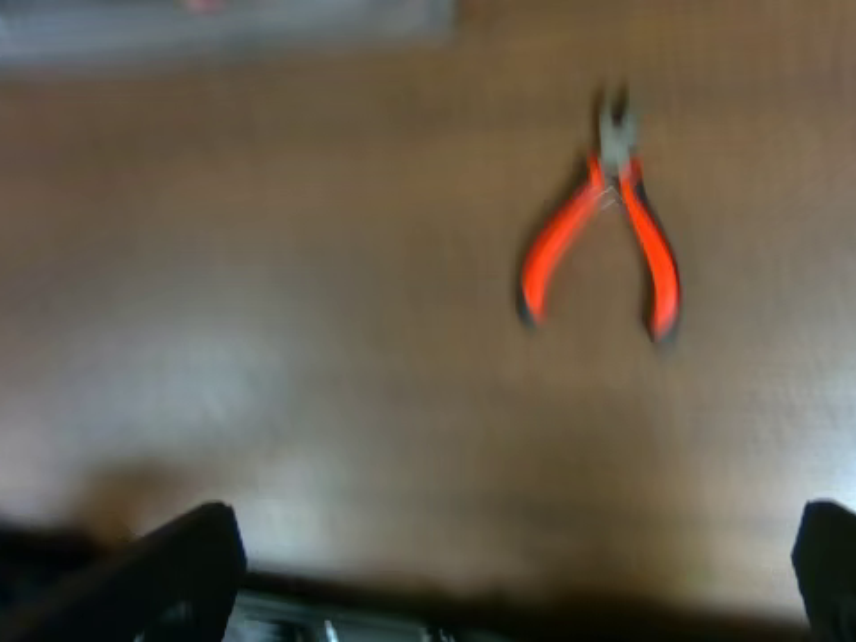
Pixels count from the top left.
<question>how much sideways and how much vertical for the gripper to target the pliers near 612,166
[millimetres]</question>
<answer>Right 44 mm; up 26 mm.</answer>
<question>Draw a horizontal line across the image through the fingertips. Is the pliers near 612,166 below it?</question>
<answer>No.</answer>
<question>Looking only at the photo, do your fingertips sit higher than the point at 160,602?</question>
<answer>Yes.</answer>
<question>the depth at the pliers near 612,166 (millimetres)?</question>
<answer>258 mm.</answer>
